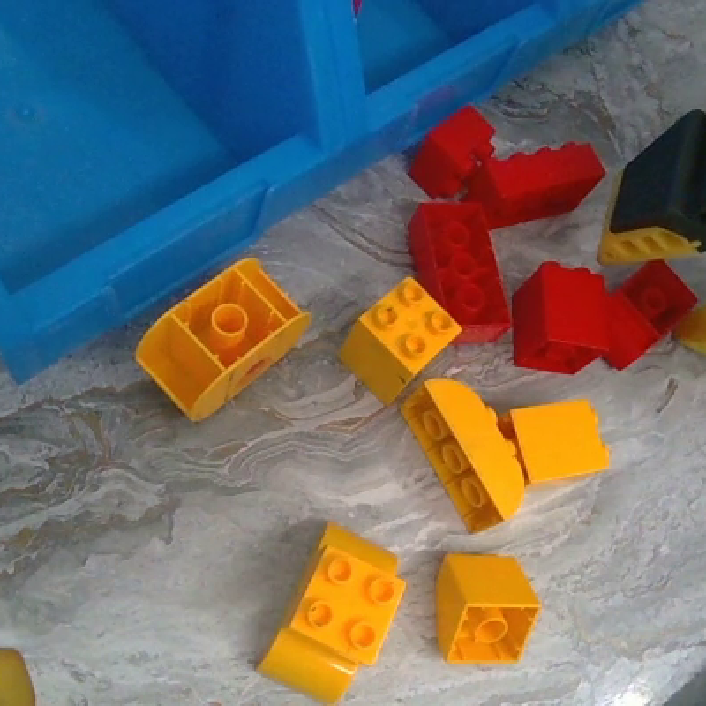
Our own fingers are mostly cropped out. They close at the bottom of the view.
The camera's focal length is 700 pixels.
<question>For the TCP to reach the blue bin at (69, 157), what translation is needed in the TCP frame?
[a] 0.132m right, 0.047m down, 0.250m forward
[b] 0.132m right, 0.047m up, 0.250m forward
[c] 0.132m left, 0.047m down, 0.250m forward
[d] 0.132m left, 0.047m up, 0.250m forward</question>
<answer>d</answer>
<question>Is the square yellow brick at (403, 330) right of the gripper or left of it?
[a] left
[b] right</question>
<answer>b</answer>
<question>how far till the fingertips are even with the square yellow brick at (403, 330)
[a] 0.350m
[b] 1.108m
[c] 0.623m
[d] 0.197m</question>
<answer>d</answer>
